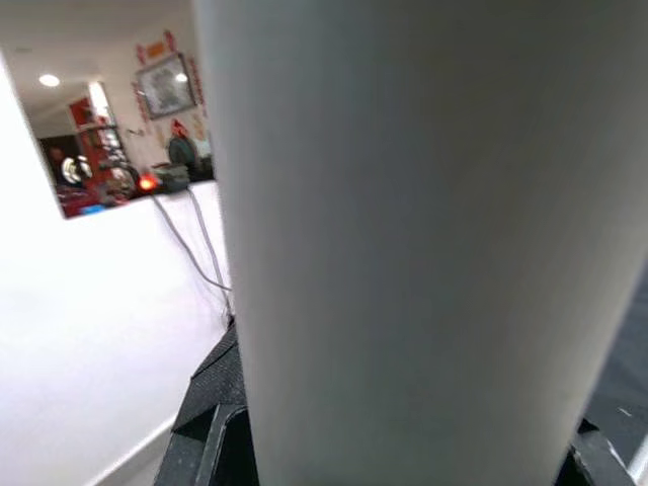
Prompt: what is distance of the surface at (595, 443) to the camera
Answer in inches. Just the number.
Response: 2.5

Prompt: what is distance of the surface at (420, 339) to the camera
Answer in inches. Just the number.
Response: 1.8

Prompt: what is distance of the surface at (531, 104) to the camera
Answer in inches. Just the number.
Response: 1.5

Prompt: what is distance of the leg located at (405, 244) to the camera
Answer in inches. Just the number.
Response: 1.7

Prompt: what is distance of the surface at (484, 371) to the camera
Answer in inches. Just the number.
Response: 1.9

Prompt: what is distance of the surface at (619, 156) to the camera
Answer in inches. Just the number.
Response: 1.6

